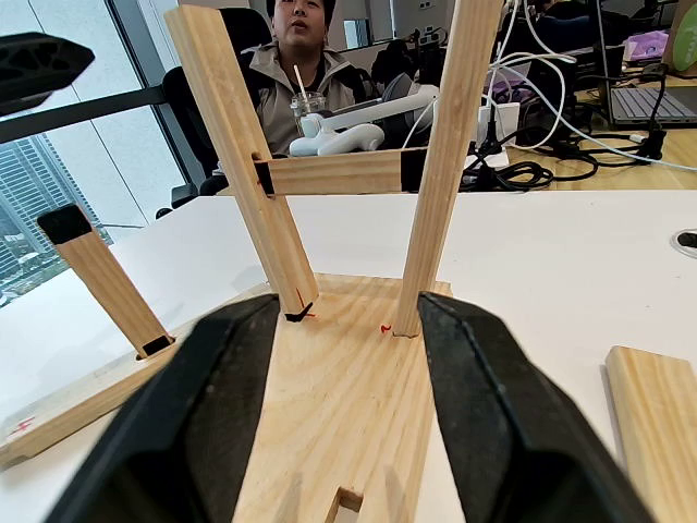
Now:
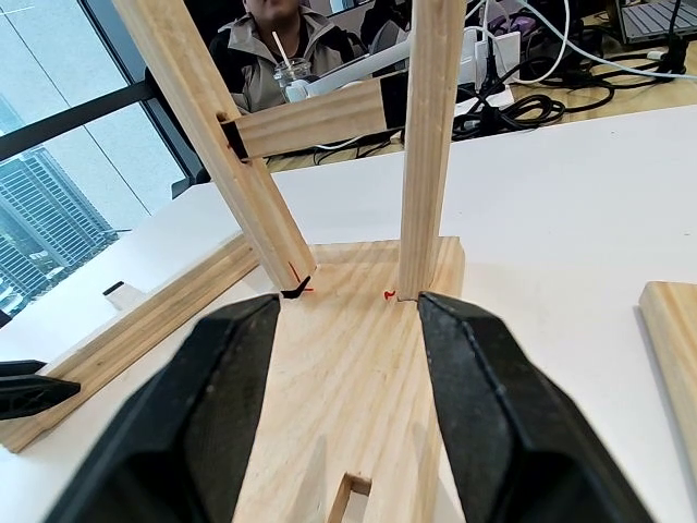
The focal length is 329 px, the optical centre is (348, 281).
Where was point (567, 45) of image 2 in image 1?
[560, 120]
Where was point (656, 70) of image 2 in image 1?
[635, 152]
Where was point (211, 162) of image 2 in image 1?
[241, 195]
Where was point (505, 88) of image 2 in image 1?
[502, 151]
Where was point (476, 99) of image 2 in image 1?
[475, 157]
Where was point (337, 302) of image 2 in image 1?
[337, 330]
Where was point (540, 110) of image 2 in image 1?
[531, 175]
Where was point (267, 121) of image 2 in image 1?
[297, 167]
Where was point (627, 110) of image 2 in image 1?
[608, 186]
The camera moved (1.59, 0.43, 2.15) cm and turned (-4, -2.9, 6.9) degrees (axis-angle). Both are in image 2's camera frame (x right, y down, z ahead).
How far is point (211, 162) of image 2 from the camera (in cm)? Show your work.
Match in image 1: (241, 195)
Lens distortion: small
Corrected for the turn = (241, 195) rotated by (4, 2.9, -6.9) degrees = (246, 184)
Disparity in x = 246 - 211 = 35 px
Pixels from centre = 246 - 348 = -102 px
Depth = (focal length * move right - pixels from centre * move ahead) / disparity = (329 * 1.59 - (-102) * 2.15) / 35 = (523.11 - (-219.3)) / 35 = 742.41 / 35 = 21.2 cm
